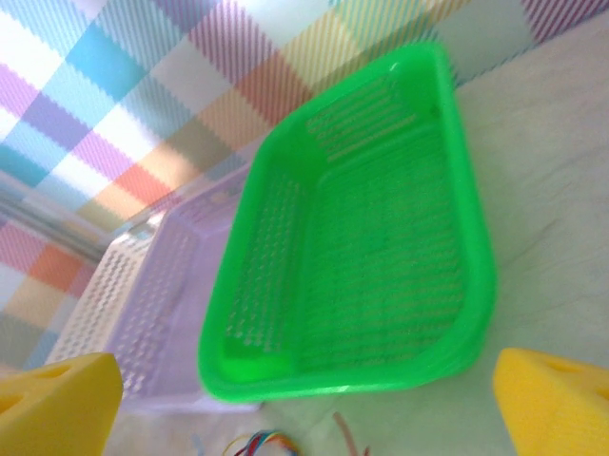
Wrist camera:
> How far forward is the green basket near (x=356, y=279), measured from the fingertips along where the gripper points? No need to be exact.
26 cm
> Which direction and how far sideways to align the fingertips with the green basket? No need to be exact.
6 cm right
